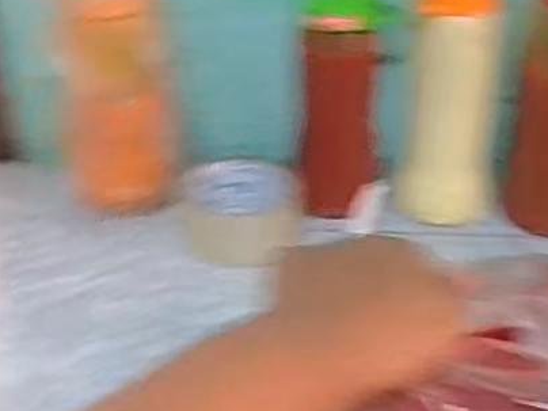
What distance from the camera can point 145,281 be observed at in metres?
0.636

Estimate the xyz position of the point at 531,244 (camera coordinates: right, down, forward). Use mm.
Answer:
(199, 31, 655)

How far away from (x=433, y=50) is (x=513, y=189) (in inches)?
5.10

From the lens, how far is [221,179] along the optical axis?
0.694 m

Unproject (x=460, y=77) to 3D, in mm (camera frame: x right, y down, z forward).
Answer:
(140, -96, 634)

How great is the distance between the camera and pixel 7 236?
0.677m

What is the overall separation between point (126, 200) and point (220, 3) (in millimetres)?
171

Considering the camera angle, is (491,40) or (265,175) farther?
(265,175)

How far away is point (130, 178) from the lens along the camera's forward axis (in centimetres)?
68.2

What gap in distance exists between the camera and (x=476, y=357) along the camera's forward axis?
0.376m

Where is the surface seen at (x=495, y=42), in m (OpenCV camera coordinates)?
(0.166, -0.122, 0.625)

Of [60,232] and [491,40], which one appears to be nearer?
[491,40]

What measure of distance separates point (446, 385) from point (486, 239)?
29.4 centimetres

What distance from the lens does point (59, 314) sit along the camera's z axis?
0.616 m

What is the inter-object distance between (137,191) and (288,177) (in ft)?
0.384

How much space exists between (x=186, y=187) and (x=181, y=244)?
0.189ft

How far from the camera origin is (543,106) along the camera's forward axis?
0.642 m

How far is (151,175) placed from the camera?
68.6 centimetres

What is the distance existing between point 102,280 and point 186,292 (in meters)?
0.064

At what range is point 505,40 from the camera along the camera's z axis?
2.068ft
